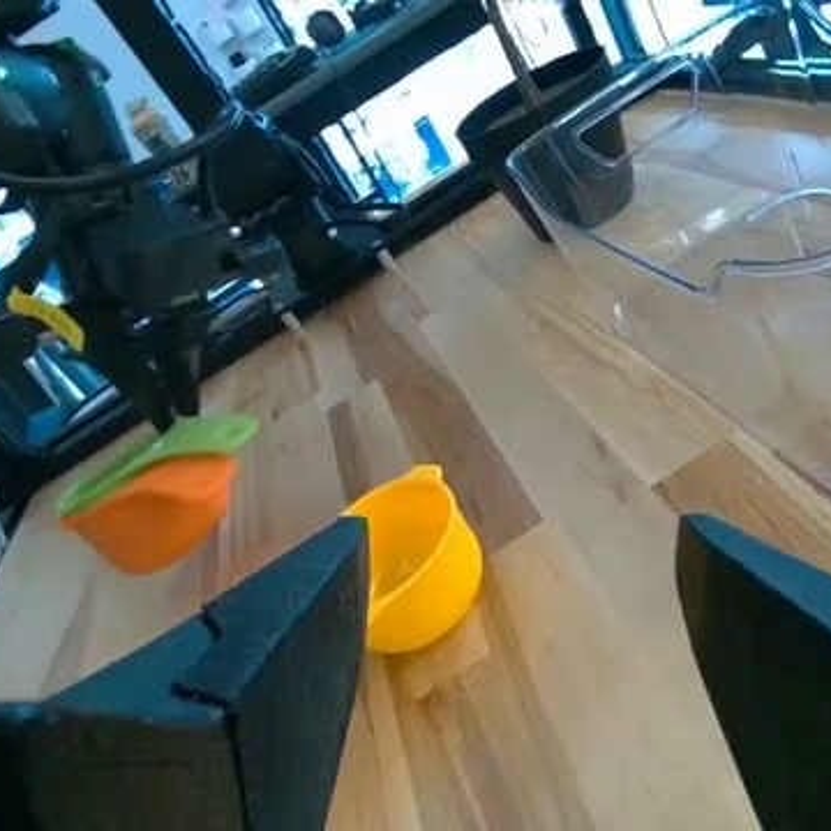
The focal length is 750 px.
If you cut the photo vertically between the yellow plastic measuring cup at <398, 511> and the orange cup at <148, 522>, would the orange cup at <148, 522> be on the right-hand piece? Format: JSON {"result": "no"}
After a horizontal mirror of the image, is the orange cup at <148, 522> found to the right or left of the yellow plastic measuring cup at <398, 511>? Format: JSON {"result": "right"}
